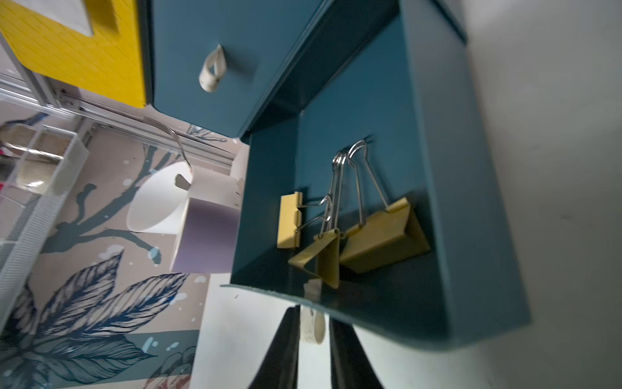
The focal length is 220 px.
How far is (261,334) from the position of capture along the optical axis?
0.807ft

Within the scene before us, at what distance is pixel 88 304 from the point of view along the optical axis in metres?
0.475

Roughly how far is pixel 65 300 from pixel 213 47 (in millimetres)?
638

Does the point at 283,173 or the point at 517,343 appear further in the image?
the point at 283,173

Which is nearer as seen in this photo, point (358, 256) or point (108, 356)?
point (358, 256)

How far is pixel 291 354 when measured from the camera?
70 mm

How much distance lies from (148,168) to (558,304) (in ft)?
2.478

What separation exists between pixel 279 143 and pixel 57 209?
1.787ft

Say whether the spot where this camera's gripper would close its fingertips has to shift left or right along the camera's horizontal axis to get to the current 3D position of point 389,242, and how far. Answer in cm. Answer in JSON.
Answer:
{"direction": "right", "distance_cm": 3.9}

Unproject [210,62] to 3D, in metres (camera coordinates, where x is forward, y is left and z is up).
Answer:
(0.122, 0.057, 0.068)

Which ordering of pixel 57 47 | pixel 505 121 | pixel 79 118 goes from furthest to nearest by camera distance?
pixel 79 118 → pixel 57 47 → pixel 505 121

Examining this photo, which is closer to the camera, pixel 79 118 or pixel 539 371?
pixel 539 371

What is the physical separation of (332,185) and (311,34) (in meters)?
0.099

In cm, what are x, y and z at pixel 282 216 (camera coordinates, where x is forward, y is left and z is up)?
(21.7, 2.8, -2.2)

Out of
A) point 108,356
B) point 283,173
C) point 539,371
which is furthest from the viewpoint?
point 108,356

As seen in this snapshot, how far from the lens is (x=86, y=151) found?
50.3 centimetres

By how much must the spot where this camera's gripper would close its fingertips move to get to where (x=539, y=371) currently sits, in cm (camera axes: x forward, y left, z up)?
(-2.2, -7.6, -0.6)

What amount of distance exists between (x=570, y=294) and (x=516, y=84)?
80 mm

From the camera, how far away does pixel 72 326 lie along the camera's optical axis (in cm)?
45.4

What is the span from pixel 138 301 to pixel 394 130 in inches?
26.04

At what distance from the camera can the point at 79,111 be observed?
0.519 meters

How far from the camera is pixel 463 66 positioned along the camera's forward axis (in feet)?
0.349

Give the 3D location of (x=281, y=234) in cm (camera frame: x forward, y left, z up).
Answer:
(21.4, 3.0, -3.8)

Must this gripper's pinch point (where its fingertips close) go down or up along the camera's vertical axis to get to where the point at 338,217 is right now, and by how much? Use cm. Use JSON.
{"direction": "up", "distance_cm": 3.3}

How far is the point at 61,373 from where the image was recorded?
0.431m

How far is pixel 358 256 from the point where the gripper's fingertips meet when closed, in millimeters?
42

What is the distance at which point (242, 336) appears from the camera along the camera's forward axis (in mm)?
288
